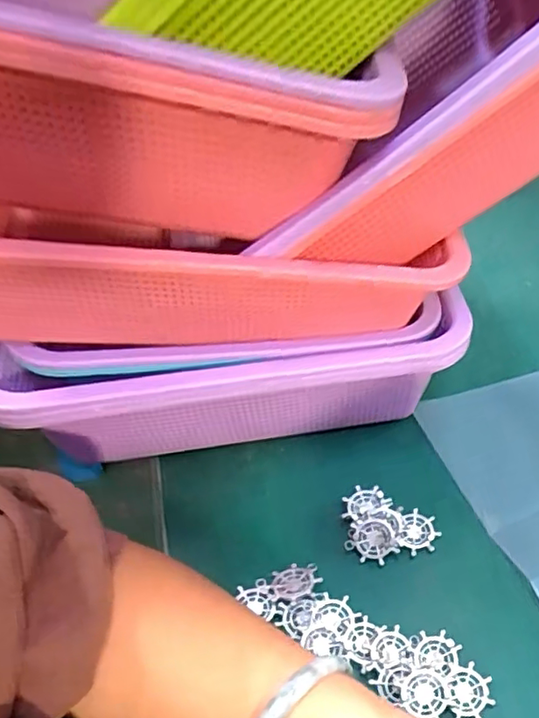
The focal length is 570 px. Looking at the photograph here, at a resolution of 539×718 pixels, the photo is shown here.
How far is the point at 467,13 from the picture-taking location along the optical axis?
45.0 centimetres

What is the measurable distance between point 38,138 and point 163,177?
4.8 centimetres

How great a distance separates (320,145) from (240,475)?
21.4 cm

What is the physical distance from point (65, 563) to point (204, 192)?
0.182 m

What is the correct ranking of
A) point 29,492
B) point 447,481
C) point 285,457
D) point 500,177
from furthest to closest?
point 285,457 > point 447,481 > point 500,177 > point 29,492

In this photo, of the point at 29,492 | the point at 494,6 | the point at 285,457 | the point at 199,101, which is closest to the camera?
the point at 199,101

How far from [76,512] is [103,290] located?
0.110m

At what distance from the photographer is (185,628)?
0.253 m

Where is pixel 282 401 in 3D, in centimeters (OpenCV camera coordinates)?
(1.0, 3.0, 36.6)

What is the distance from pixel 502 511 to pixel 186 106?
0.277 meters

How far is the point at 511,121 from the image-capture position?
11.75 inches

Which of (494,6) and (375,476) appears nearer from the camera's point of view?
(375,476)

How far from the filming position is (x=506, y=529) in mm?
337

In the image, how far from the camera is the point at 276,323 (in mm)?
359

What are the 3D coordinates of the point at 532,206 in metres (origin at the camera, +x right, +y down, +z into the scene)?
(0.300, -0.166, 0.667)

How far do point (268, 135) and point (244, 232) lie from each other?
6.3cm

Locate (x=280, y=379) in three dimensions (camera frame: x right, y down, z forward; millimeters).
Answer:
(8, 16, 351)

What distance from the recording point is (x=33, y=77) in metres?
0.261

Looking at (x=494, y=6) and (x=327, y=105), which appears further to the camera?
(x=494, y=6)

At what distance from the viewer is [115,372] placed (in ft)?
1.191

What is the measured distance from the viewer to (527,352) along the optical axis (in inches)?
19.20

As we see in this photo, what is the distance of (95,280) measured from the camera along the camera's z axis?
1.024ft

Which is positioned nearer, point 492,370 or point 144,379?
point 144,379
